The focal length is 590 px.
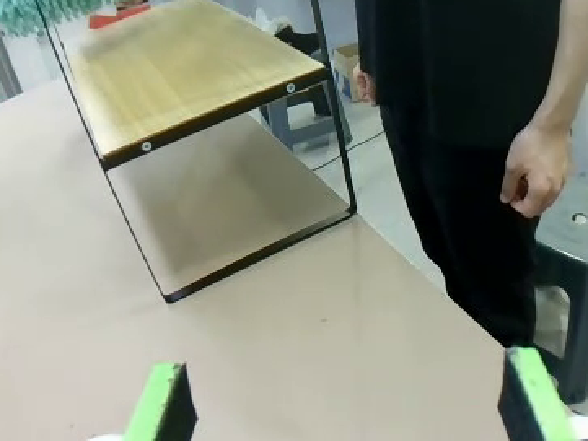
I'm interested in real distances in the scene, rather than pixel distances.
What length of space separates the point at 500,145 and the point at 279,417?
1.458 feet

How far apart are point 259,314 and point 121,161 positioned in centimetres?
17.4

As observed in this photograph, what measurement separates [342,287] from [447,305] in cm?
9.3

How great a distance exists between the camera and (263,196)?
2.104 ft

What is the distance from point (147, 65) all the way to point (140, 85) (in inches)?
1.94

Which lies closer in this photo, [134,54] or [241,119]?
[134,54]

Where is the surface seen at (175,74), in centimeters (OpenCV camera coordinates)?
(-11.5, -14.0, 54.4)

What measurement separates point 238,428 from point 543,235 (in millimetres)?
891

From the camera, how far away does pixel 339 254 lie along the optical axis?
54.2cm

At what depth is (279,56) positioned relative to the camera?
1.721 feet

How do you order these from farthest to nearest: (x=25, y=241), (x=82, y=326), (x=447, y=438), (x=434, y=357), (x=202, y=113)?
(x=25, y=241) → (x=82, y=326) → (x=202, y=113) → (x=434, y=357) → (x=447, y=438)

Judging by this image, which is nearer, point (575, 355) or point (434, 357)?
point (434, 357)

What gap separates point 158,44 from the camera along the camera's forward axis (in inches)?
24.69

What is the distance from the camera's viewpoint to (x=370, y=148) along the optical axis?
2399mm

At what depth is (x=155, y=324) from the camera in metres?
0.517

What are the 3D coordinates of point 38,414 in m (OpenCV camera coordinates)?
(-0.221, 0.167, 0.455)

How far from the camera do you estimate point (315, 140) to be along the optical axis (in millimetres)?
2479

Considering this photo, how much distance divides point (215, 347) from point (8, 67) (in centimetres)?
280.7

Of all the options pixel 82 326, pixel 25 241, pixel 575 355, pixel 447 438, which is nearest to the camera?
pixel 447 438

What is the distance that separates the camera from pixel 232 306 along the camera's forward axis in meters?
0.516

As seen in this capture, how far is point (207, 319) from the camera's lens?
0.508 metres

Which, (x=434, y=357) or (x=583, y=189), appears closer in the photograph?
(x=434, y=357)

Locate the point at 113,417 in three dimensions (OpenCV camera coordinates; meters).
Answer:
(-0.146, 0.158, 0.440)
